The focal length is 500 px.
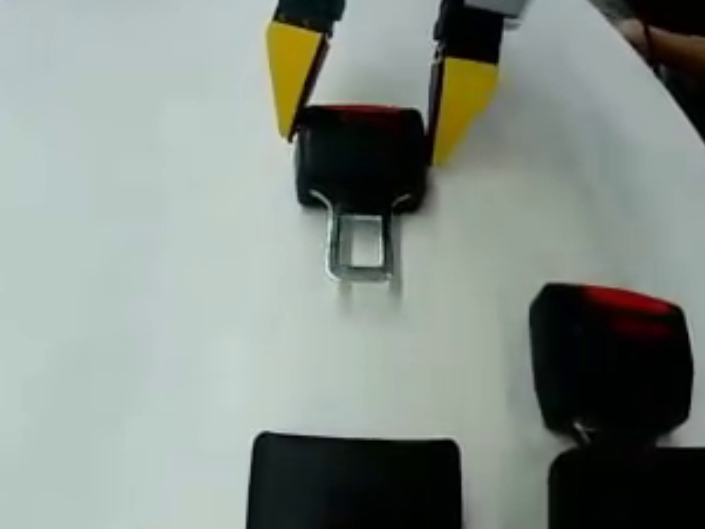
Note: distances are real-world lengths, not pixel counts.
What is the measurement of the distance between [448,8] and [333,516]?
0.610ft

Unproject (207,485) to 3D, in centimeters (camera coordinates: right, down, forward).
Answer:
(-4.3, 6.4, 13.1)

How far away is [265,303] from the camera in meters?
0.17

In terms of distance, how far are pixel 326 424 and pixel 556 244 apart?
0.390ft

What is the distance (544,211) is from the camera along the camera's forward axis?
204 mm

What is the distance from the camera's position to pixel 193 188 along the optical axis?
8.10 inches

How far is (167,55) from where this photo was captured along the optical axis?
0.935ft

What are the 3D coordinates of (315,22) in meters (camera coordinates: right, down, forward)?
(-0.014, -0.099, 0.183)

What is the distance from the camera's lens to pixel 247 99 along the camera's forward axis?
0.809 ft

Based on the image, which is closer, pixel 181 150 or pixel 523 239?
pixel 523 239

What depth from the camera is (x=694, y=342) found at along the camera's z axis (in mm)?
170

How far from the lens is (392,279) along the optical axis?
17.7 cm

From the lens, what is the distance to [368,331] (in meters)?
0.17

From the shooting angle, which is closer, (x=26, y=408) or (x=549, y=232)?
(x=26, y=408)

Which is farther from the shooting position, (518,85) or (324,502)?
(518,85)

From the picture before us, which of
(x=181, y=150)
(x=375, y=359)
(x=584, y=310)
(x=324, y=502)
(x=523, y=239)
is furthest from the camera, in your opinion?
(x=181, y=150)

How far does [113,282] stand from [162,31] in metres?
0.23

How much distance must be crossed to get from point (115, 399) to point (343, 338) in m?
0.08

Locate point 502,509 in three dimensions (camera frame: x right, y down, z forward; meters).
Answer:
(0.046, 0.070, 0.130)

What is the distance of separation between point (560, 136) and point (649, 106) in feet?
0.34

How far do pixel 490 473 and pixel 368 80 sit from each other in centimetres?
20.6

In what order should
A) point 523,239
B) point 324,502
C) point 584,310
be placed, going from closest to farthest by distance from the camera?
1. point 324,502
2. point 584,310
3. point 523,239

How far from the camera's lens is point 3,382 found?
0.15 metres
